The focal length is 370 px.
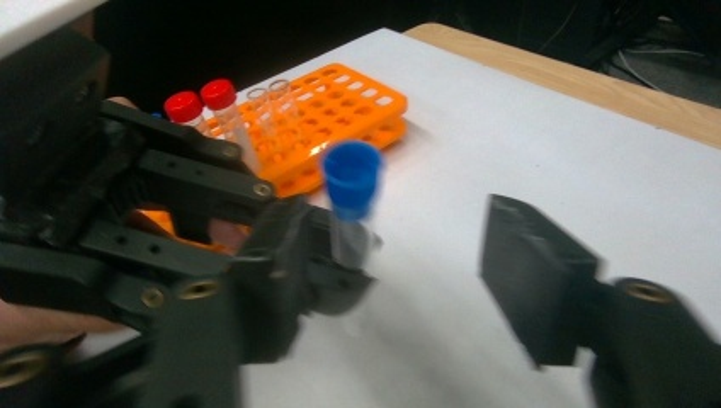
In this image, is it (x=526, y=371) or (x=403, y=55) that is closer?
(x=526, y=371)

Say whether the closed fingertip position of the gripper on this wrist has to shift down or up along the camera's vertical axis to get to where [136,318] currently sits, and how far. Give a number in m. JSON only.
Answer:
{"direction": "down", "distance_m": 0.028}

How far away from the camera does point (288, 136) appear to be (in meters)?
0.32

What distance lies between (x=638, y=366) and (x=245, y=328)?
0.222ft

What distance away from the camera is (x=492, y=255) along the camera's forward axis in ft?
0.30

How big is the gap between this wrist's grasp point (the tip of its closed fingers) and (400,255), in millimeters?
167

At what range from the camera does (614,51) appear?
5.174ft

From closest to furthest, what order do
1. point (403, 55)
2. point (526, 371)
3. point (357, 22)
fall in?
point (526, 371) → point (403, 55) → point (357, 22)

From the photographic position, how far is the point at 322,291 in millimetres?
122

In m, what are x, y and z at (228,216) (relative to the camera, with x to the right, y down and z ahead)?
(-0.055, 0.006, 0.155)

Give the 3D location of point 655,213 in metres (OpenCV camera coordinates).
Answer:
(0.217, 0.007, 0.269)

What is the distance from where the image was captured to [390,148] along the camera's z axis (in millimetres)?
366

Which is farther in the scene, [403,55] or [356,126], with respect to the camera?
[403,55]

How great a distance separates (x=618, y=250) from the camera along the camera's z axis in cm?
25.3

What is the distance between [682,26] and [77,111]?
2.08 meters

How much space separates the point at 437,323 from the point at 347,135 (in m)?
0.17

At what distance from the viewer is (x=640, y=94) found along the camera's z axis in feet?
1.33

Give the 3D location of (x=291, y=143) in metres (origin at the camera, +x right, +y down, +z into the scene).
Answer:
(-0.057, -0.050, 0.311)

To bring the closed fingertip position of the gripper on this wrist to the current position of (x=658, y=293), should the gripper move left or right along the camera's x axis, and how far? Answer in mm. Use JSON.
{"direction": "right", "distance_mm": 43}

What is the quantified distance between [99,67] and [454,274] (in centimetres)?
22.6

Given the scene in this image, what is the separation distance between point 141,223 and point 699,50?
6.933 feet

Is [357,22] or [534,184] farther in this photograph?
[357,22]

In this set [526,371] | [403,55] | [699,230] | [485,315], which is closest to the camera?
[526,371]

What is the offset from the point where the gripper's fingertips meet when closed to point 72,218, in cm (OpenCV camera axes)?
(-9.9, -0.2, 0.2)

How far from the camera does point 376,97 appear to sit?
34.5 centimetres

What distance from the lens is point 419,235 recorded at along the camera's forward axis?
286 mm

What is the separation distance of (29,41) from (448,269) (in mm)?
240
